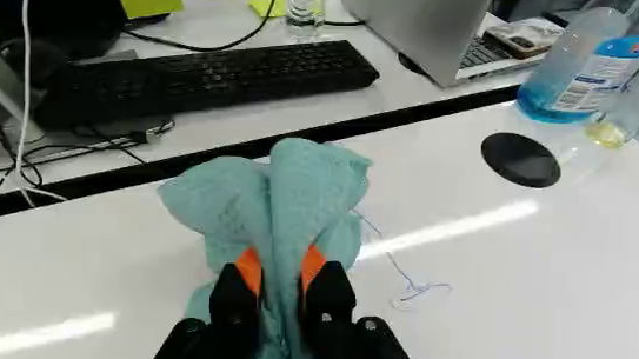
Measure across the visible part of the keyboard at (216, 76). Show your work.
Real span ≈ 43.4 cm
Opposite edges: (43, 100), (362, 56)
Apparent span = √((362 - 43)² + (100 - 56)²) = 322 px
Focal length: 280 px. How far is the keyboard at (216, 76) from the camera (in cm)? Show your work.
Depth = focal length · real span / apparent span = 280 · 43.4 / 322 = 37.7 cm
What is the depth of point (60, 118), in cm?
33.3
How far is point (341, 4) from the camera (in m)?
0.56
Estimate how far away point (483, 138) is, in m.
0.36
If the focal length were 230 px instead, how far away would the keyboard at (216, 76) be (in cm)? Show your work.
Depth = focal length · real span / apparent span = 230 · 43.4 / 322 = 31.0 cm
